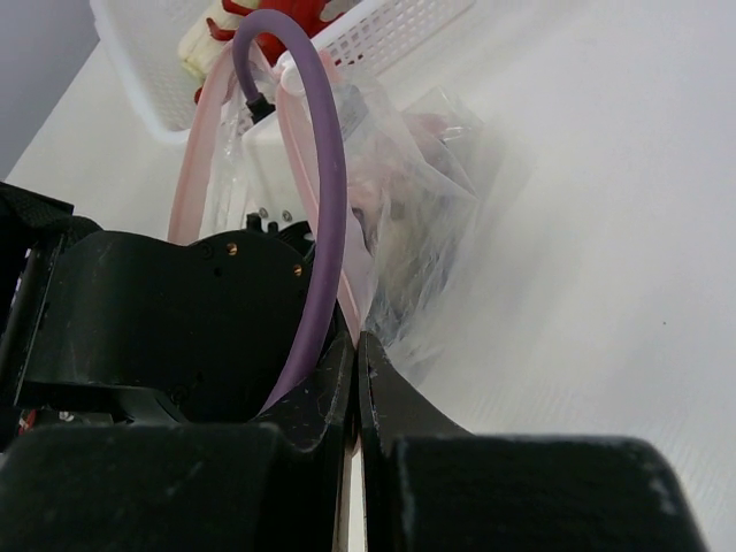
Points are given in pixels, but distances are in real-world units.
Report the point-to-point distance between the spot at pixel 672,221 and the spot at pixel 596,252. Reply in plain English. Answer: A string stretched from the spot at pixel 672,221 to the spot at pixel 596,252 would measure 5.5 cm.
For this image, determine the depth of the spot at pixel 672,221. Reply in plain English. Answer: From where the picture was taken, the spot at pixel 672,221 is about 31.8 cm away.
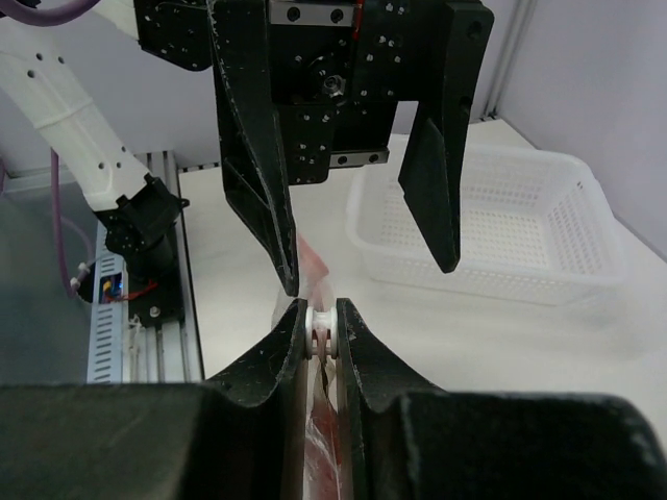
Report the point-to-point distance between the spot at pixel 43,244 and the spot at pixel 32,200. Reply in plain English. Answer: A string stretched from the spot at pixel 43,244 to the spot at pixel 32,200 would measure 12.1 cm.
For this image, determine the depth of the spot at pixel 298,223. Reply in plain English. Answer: From where the picture was taken, the spot at pixel 298,223 is about 66.8 cm away.
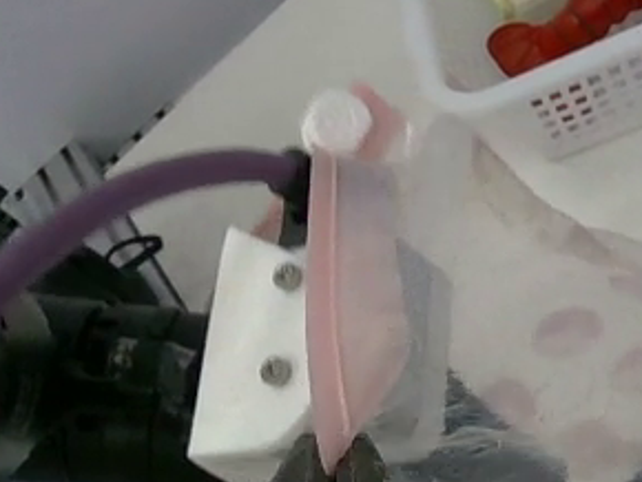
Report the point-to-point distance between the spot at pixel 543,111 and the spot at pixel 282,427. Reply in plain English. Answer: A string stretched from the spot at pixel 543,111 to the spot at pixel 282,427 would measure 34.8 cm.
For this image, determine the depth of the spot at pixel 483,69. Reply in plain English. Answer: From where the picture was taken, the spot at pixel 483,69 is about 53.3 cm away.
